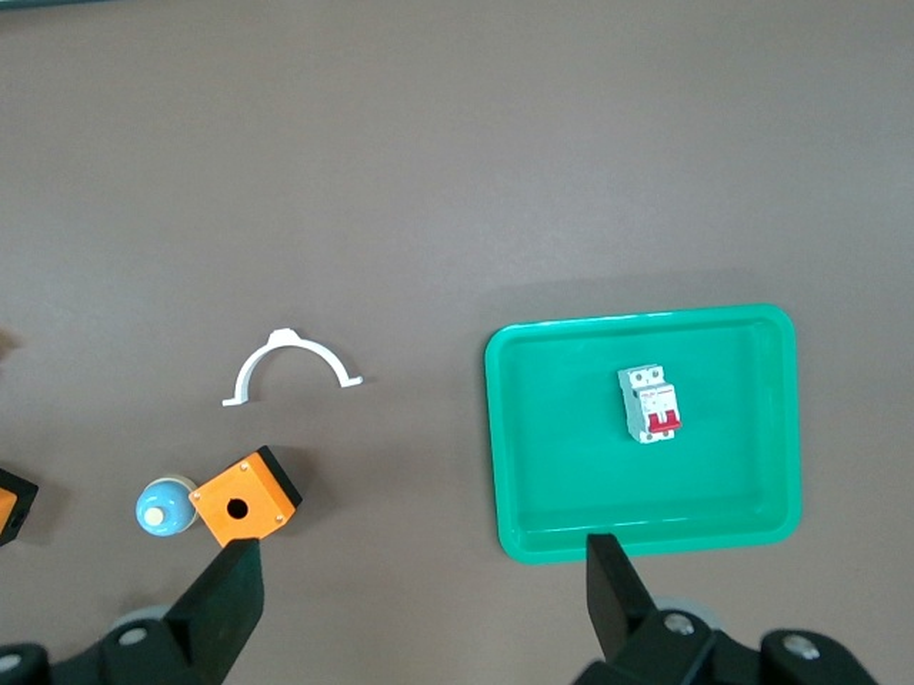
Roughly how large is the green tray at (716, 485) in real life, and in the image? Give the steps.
True size ~ 33.3 cm
Opposite edges: (491, 446), (797, 421)
Size in pixels = sqrt((797 - 491)**2 + (446 - 421)**2) = 307 px
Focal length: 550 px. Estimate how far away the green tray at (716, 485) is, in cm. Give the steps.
Distance from the camera = focal length * true size / size in pixels = 550 * 33.3 / 307 = 59.7 cm
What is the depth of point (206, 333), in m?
0.61
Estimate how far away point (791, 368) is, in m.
0.59
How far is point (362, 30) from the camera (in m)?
0.58
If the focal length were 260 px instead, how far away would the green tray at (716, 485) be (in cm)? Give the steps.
Distance from the camera = focal length * true size / size in pixels = 260 * 33.3 / 307 = 28.2 cm
